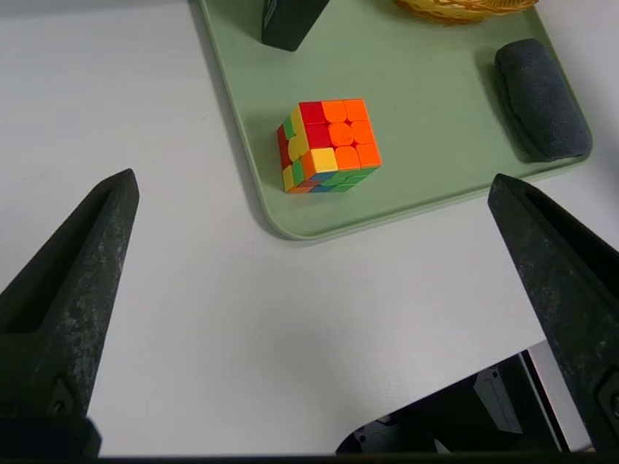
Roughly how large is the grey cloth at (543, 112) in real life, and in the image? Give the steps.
True size ~ 12.3 cm
Opposite edges: (510, 43), (565, 157)
Apparent size = sqrt((565 - 510)**2 + (157 - 43)**2) = 127 px
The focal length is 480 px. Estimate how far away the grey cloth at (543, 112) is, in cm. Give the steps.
Distance from the camera = focal length * true size / apparent size = 480 * 12.3 / 127 = 46.5 cm
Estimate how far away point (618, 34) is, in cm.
58.3
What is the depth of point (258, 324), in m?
0.345
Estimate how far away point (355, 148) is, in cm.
34.4
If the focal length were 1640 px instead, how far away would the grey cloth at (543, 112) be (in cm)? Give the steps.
Distance from the camera = focal length * true size / apparent size = 1640 * 12.3 / 127 = 158.8 cm
